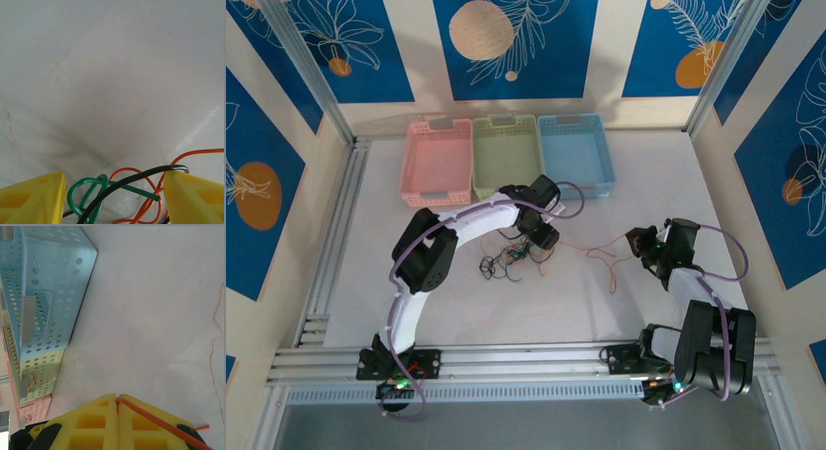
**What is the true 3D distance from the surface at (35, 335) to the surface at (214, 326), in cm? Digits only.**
23.3

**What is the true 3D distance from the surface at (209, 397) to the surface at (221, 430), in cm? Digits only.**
2.2

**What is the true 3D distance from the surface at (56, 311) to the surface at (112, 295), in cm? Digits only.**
9.1

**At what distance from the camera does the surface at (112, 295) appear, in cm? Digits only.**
20.6

